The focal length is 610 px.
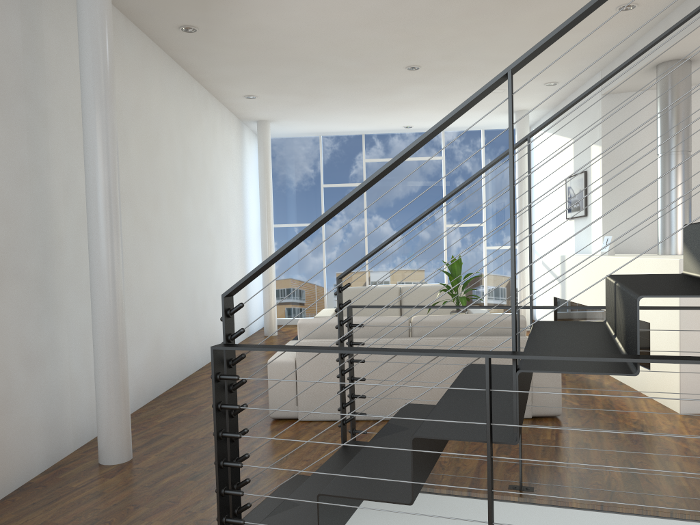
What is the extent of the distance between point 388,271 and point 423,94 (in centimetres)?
261

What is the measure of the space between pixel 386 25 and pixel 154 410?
2861 millimetres

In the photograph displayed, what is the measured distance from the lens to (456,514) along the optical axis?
92.5 inches

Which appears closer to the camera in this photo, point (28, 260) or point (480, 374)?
point (480, 374)

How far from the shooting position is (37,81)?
2.72 metres

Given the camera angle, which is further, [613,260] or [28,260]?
[613,260]

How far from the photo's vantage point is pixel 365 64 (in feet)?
15.7

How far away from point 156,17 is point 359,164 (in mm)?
4227

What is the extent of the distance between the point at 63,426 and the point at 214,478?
858 mm

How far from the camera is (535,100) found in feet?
20.2

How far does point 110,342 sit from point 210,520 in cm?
100

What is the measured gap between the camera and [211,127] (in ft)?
18.1

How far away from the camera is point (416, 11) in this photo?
3741 mm

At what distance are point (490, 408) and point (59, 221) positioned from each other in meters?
2.36

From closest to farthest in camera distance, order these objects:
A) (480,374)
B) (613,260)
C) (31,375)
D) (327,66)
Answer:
1. (480,374)
2. (31,375)
3. (613,260)
4. (327,66)

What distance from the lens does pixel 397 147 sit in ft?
25.3

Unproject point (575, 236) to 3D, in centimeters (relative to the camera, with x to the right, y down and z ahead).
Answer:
(220, -40, 591)

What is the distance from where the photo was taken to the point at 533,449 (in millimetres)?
2795

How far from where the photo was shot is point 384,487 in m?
1.55

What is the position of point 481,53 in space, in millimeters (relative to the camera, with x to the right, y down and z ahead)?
(999, -1706, 4601)

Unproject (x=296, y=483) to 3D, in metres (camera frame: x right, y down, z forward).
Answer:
(-0.22, 0.84, 2.47)

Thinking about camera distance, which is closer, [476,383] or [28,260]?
[476,383]

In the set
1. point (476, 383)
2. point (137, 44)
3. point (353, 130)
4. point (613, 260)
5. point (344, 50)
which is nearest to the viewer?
point (476, 383)
